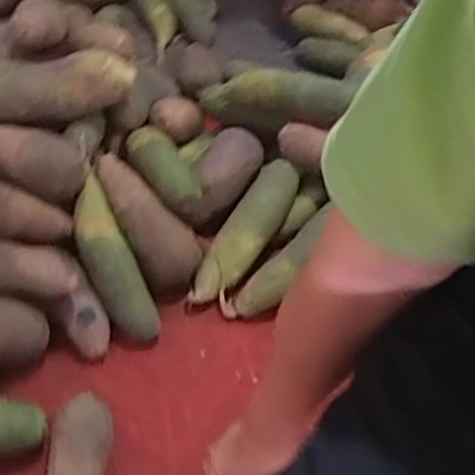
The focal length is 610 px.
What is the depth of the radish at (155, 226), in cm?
75.0
